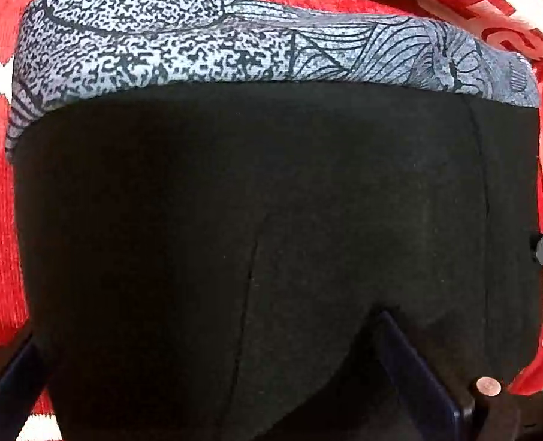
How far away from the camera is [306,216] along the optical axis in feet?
0.325

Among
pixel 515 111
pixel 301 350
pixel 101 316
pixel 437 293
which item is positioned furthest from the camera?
pixel 515 111

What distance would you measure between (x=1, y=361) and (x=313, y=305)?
8.5cm

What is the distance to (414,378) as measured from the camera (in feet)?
0.284

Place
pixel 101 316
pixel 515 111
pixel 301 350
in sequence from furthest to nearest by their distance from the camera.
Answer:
pixel 515 111, pixel 301 350, pixel 101 316

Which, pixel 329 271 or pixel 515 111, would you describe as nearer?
pixel 329 271

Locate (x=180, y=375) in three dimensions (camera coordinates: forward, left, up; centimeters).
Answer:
(8.3, 2.1, -3.8)

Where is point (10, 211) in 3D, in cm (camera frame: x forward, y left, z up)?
(11.5, 9.9, 0.2)

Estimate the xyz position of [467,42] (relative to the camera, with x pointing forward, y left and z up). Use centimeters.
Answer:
(13.9, -9.4, 7.9)

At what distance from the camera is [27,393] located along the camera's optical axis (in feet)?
0.251

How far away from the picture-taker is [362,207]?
0.109 m

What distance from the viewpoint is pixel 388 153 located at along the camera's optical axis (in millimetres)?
114

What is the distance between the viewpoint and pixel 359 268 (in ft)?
0.353

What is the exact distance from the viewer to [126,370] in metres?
0.078

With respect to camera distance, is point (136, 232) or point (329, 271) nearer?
point (136, 232)

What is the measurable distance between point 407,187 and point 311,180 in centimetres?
3.9

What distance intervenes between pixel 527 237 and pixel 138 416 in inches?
8.19

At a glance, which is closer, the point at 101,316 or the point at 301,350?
the point at 101,316

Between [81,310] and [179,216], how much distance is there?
32mm

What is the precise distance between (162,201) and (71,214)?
21 mm

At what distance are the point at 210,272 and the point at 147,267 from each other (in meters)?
0.015

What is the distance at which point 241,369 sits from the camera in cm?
9.0

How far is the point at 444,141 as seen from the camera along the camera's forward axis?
13.0 centimetres
